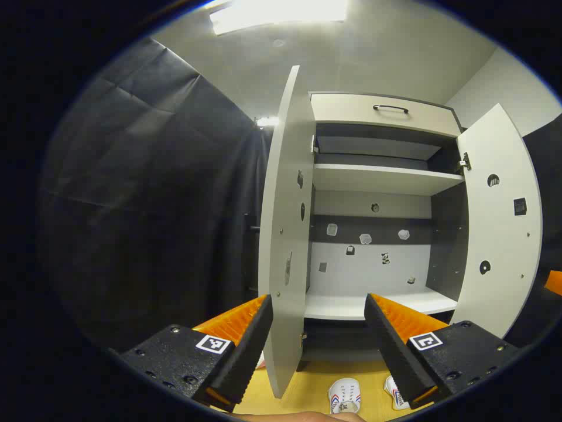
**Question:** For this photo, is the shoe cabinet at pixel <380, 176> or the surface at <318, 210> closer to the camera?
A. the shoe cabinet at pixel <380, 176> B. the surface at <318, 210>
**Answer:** A

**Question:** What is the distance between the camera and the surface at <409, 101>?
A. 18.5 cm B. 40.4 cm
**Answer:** B

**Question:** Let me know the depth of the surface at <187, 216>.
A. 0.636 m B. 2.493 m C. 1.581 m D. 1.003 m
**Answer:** A

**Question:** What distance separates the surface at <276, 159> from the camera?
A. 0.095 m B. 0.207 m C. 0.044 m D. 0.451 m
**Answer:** B

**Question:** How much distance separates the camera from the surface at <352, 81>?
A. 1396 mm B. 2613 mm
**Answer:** A

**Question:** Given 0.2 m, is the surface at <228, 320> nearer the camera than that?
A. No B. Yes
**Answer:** B

